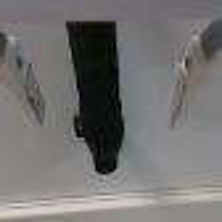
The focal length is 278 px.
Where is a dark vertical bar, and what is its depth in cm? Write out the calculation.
Position in the image: (99, 99)
Edge pixels: (81, 98), (118, 95)
Span in pixels = √((118 - 81)² + (98 - 95)²) = 37 px
Actual span ≈ 2.5 cm
Depth = focal length · actual span / span in pixels = 278 · 2.5 / 37 = 18.8 cm
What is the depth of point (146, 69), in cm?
27.1
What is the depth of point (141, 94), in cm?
28.3
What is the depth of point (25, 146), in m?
0.30
